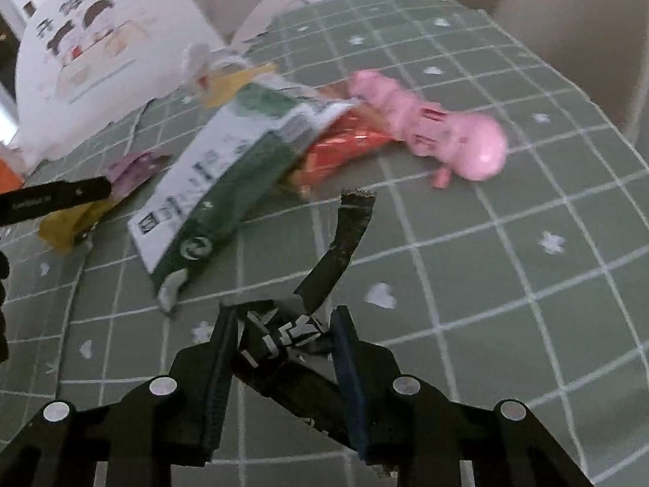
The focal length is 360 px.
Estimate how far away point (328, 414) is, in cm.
9.8
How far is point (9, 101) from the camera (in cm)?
239.0
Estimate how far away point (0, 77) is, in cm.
235.2
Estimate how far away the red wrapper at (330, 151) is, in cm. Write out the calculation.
Actual size ≈ 6.3 cm
Opposite edges: (289, 178), (374, 124)
Apparent size = √((374 - 289)² + (178 - 124)²) = 101 px
Distance = focal length × actual size / apparent size = 360 × 6.3 / 101 = 22.5 cm
